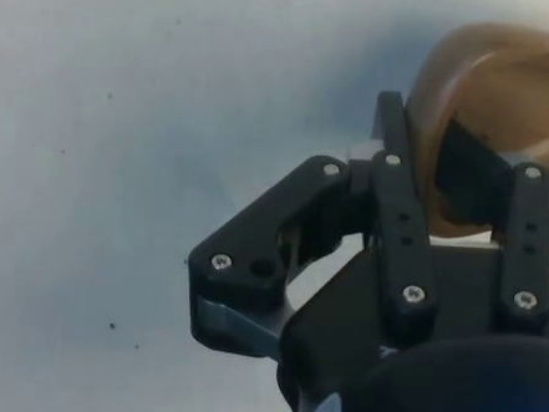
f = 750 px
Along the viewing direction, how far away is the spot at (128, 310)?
The camera is 397 mm from the spot at (128, 310).
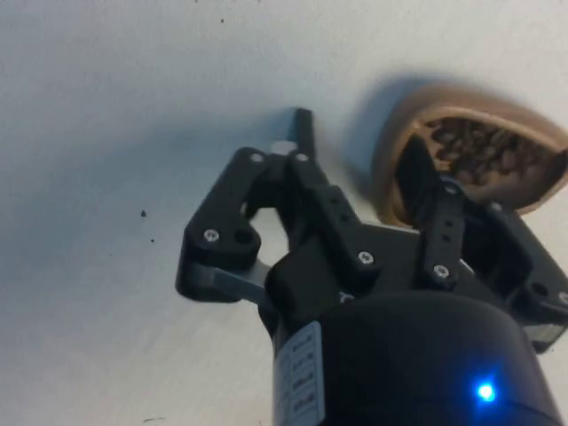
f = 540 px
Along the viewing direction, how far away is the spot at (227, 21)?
The camera is 225 mm from the spot at (227, 21).
